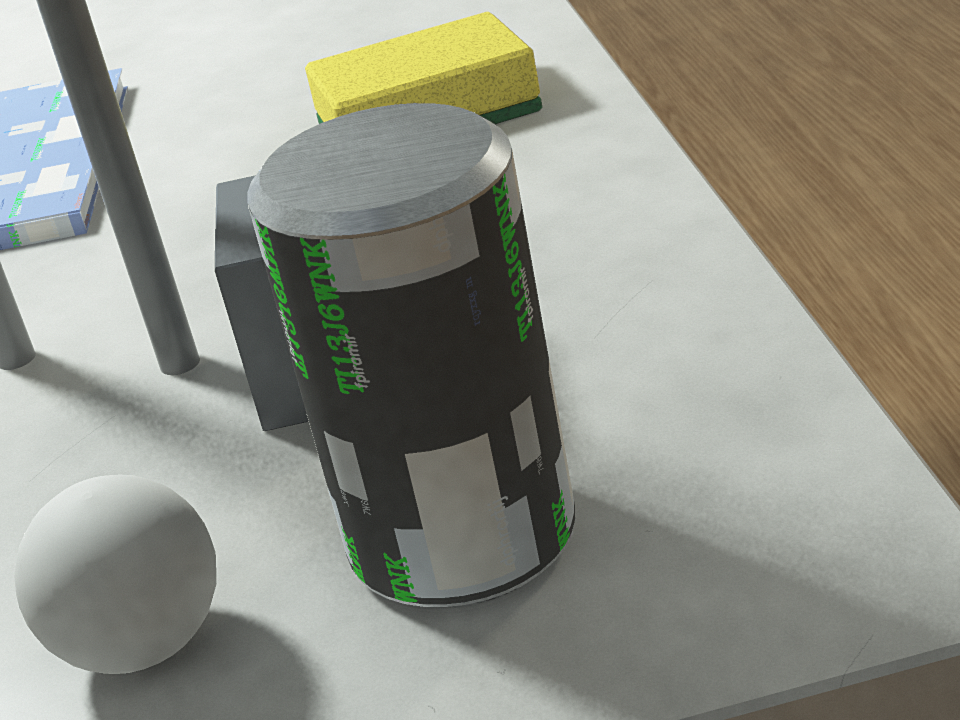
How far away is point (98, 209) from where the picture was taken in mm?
680

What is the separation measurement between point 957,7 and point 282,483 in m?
2.300

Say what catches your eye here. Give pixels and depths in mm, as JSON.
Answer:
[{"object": "ball", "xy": [115, 574], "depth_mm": 392}, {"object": "sponge", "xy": [433, 72], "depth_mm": 666}]

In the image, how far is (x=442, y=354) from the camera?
376 mm

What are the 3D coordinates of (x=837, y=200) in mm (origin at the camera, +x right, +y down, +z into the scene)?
(473, -211, 2074)

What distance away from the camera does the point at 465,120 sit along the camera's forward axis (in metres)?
0.390

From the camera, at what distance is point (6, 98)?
0.784 metres

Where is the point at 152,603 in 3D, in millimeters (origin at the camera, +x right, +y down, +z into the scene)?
(-83, 62, 396)

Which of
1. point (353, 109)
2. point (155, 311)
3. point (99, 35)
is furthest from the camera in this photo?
point (99, 35)

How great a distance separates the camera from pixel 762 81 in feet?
7.969

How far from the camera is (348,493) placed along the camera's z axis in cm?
40.9

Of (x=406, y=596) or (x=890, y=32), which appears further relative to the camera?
(x=890, y=32)

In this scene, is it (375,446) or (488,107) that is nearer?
(375,446)

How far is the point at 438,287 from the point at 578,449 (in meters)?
0.122

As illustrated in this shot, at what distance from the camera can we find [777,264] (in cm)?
196.4

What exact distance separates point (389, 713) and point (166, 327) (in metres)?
0.197

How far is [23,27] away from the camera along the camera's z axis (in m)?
0.911

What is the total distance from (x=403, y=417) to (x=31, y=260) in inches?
12.48
